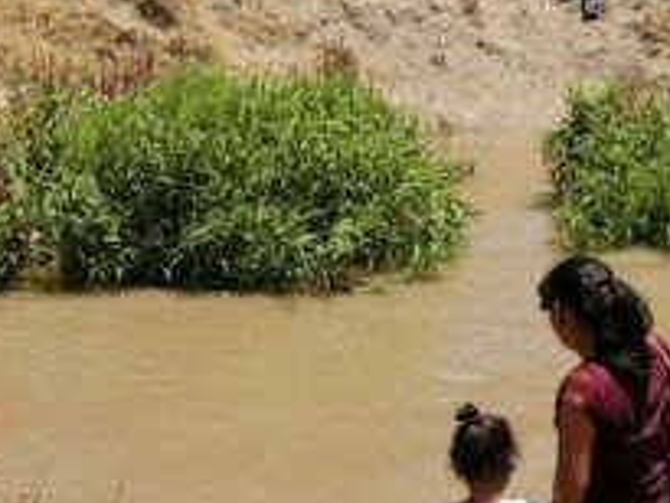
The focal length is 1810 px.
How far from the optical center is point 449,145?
15545mm

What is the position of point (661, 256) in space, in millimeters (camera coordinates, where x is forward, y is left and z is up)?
(11765, -2147, -34)

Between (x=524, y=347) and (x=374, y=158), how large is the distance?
2.05 m

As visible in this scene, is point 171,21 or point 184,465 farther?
point 171,21

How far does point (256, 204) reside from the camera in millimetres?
11239

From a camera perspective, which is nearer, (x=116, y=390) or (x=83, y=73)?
(x=116, y=390)

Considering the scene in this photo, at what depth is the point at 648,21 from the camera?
17.6 metres

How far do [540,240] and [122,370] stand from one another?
368 centimetres

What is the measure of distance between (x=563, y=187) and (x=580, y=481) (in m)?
8.39

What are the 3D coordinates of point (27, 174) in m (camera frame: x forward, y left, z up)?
(11.47, 1.89, 0.48)

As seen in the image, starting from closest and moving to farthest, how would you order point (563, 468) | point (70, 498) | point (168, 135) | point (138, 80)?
point (563, 468) < point (70, 498) < point (168, 135) < point (138, 80)

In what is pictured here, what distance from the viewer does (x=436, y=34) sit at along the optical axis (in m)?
17.4

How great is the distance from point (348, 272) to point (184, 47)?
560 cm

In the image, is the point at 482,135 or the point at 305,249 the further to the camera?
the point at 482,135

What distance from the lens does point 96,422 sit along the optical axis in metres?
9.10

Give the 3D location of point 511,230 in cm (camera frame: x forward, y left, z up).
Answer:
(1273, -124, 15)

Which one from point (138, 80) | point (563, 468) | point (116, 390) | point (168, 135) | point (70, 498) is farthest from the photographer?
point (138, 80)

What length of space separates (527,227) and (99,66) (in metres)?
4.64

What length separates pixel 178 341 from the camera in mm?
10338

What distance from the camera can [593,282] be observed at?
4.90 meters

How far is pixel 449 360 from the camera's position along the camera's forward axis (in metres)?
9.97

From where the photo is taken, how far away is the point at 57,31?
16220 mm

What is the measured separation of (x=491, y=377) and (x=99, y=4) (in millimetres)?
8181
